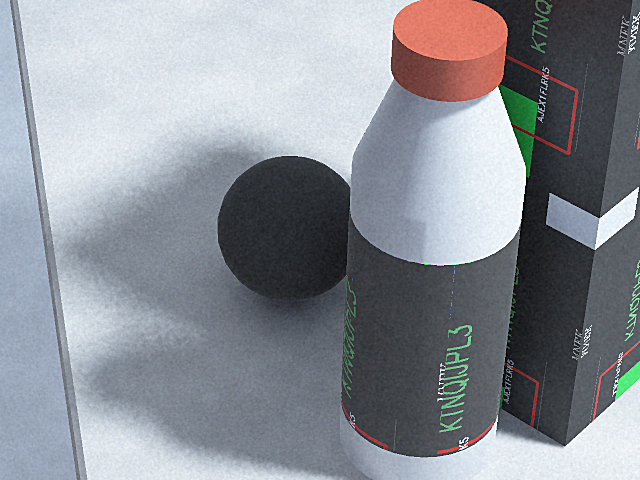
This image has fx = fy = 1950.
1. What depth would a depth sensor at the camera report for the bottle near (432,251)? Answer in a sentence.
Measured from the camera, the bottle near (432,251) is 20.8 inches away.
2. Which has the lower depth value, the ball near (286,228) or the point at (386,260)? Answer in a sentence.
Of the ball near (286,228) and the point at (386,260), nearest the camera position is the point at (386,260).
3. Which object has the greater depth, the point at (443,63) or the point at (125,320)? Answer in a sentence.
Between the point at (125,320) and the point at (443,63), the one that lies farther from the camera is the point at (125,320).
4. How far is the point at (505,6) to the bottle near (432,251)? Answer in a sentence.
The distance of the point at (505,6) from the bottle near (432,251) is about 2.7 inches.
